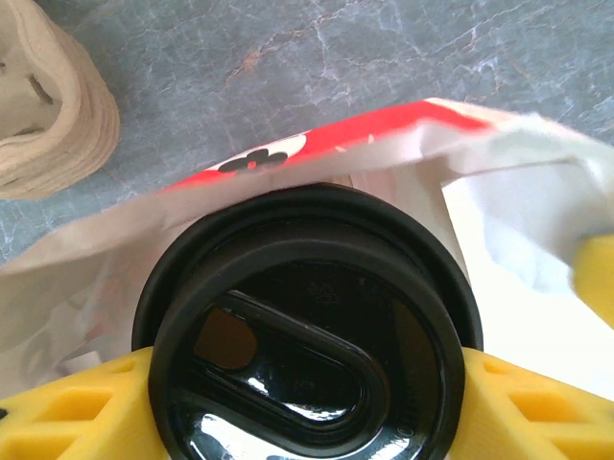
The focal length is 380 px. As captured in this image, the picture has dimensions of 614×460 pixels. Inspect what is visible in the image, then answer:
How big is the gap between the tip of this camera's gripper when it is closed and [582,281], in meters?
0.07

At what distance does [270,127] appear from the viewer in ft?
1.05

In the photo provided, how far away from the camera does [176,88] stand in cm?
30.8

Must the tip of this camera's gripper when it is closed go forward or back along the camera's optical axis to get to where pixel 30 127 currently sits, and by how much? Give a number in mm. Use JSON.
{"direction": "forward", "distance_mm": 141}

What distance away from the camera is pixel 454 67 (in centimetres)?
33.1

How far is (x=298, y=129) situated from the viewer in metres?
0.33

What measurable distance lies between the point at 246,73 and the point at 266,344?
0.28 meters

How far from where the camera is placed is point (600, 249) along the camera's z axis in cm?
8.9

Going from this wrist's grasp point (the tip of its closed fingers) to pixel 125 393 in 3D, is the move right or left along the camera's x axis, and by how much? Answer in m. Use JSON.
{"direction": "left", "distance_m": 0.034}

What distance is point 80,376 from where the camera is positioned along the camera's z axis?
3.02 inches

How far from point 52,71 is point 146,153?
0.12m

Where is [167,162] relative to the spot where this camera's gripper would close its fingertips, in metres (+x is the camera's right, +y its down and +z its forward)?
(-0.115, -0.092, 0.223)

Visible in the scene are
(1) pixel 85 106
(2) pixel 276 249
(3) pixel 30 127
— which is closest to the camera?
(2) pixel 276 249

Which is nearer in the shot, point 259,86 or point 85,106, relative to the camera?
point 85,106

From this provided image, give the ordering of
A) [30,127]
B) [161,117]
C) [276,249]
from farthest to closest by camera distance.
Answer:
[161,117], [30,127], [276,249]

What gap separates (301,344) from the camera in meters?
0.08

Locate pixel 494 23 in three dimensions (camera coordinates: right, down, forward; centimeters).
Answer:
(16.9, -18.3, 32.9)

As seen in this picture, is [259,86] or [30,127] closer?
[30,127]

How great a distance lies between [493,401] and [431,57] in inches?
12.84

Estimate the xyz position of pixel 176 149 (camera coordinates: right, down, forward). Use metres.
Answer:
(-0.106, -0.069, 0.315)

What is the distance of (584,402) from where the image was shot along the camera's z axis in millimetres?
68

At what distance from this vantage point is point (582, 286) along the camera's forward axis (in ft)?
0.31

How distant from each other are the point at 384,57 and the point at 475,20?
0.290 feet

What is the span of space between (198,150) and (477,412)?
0.29 metres

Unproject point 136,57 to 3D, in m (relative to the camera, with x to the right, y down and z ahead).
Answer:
(-0.133, -0.140, 0.301)

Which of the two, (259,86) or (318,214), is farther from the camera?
(259,86)

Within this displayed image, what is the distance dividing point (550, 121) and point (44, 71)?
396mm
